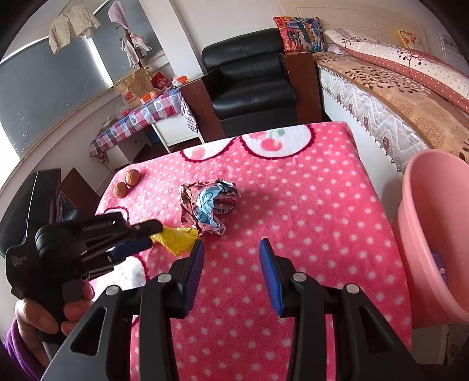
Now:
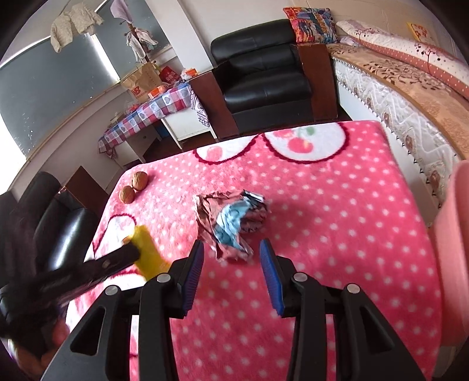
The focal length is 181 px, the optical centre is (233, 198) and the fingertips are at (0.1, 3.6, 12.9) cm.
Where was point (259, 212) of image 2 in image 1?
[230, 195]
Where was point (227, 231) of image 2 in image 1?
[204, 211]
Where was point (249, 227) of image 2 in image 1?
[223, 208]
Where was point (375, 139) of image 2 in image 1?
[338, 137]
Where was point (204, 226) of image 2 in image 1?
[186, 209]
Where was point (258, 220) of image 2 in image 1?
[230, 203]
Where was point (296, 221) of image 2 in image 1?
[262, 204]
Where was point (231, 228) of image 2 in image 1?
[206, 207]
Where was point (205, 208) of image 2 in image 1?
[188, 195]
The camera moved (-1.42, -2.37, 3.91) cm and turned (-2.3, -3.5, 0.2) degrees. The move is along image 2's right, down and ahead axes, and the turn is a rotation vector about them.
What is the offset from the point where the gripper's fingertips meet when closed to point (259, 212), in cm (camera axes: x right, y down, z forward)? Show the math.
In image 1: (230, 195)
Lens distortion: small
Without the rotation = (230, 195) rotated by (2.3, 3.5, -0.2) degrees = (241, 188)
Disparity in y = 188 - 212 = -24 px
Pixels from centre = 188 - 198 = -10 px
Depth = (focal length * move down - pixels from centre * move ahead) / disparity = (181 * (-2.37) - (-10) * 3.91) / (-24) = (-428.97 - (-39.1)) / (-24) = -389.87 / (-24) = 16.2 cm
Right of the camera = (x - centre x) * depth / focal length = (259 - 233) * 16.2 / 181 = 2.3 cm
Down from the camera = (y - centre y) * depth / focal length = (212 - 198) * 16.2 / 181 = 1.3 cm
Offset = (right, down, depth) - fingertips = (2.3, 1.3, 16.2) - (0.1, 3.6, 12.9) = (2.2, -2.3, 3.3) cm
If I closed now, would that point be between the fingertips? no
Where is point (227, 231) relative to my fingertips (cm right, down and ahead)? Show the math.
In image 1: (204, 211)
Lens distortion: small
Without the rotation = (204, 211) rotated by (2.3, 3.5, -0.2) degrees = (215, 204)
Disparity in y = 204 - 231 = -27 px
Pixels from centre = 204 - 198 = 6 px
Depth = (focal length * move down - pixels from centre * move ahead) / disparity = (181 * (-2.37) - 6 * 3.91) / (-27) = (-428.97 - 23.46) / (-27) = -452.43 / (-27) = 16.8 cm
Right of the camera = (x - centre x) * depth / focal length = (227 - 233) * 16.8 / 181 = -0.6 cm
Down from the camera = (y - centre y) * depth / focal length = (231 - 198) * 16.8 / 181 = 3.1 cm
Offset = (right, down, depth) - fingertips = (-0.6, 3.1, 16.8) - (0.1, 3.6, 12.9) = (-0.7, -0.5, 3.9) cm
If I closed now, would that point be between the fingertips? no
